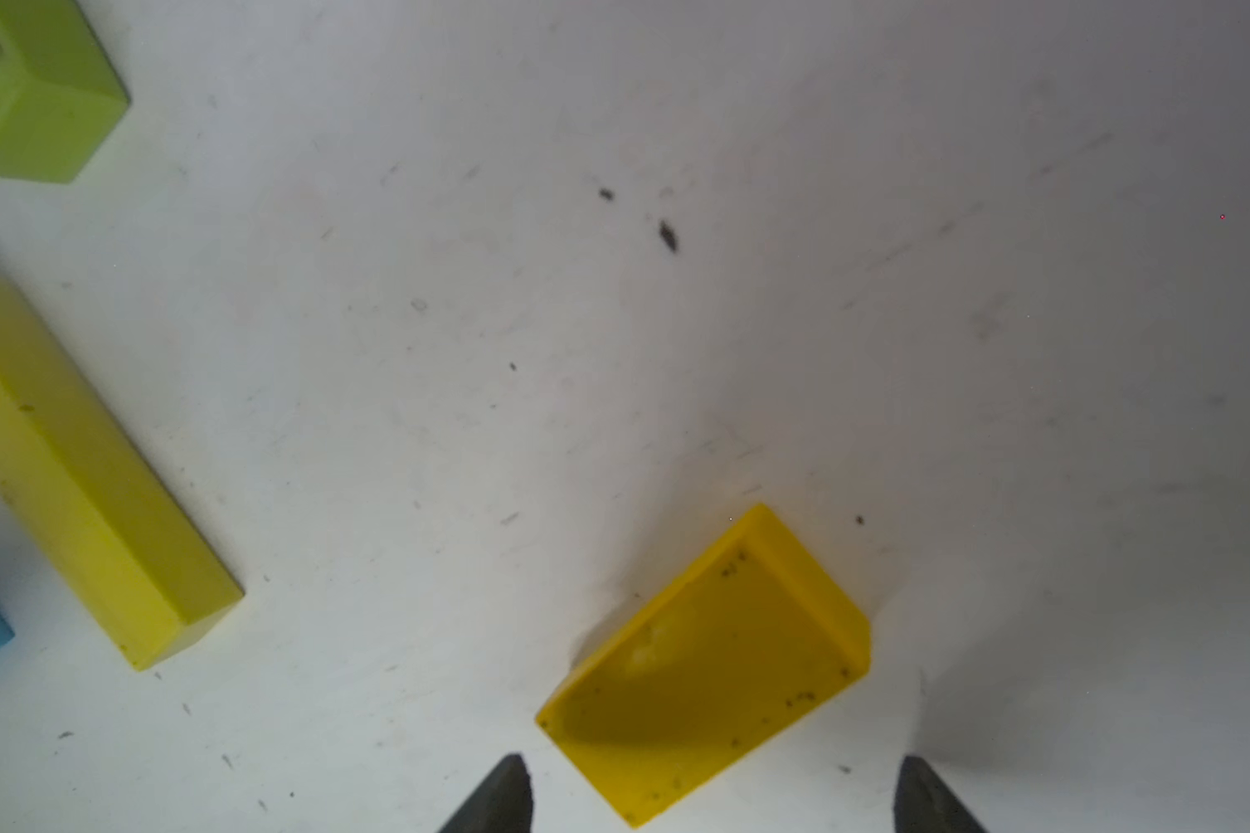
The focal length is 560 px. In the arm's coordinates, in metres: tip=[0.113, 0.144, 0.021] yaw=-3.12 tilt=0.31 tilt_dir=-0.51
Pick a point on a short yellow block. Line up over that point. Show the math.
Short yellow block: pixel (711, 664)
Where the gripper would land: (708, 773)
Gap right in the image ≈ 0.000 m
Gap up in the image ≈ 0.021 m
Image right, in the arm's axes = (cos(yaw), sin(yaw)) = (cos(-3.12), sin(-3.12)) = (-1.000, -0.022)
Image up, in the arm's axes = (-sin(yaw), cos(yaw)) = (0.022, -1.000)
Move = gap right × image right + gap up × image up = 0.000 × (-1.000, -0.022) + 0.021 × (0.022, -1.000) = (0.000, -0.021) m
Goal = tip + move = (0.113, 0.144) + (0.000, -0.021) = (0.113, 0.123) m
Length of the move = √(0.000² + (-0.021)²) = 0.021 m
Already lined up (within 0.02 m)? 0.021 ≥ 0.02, so no
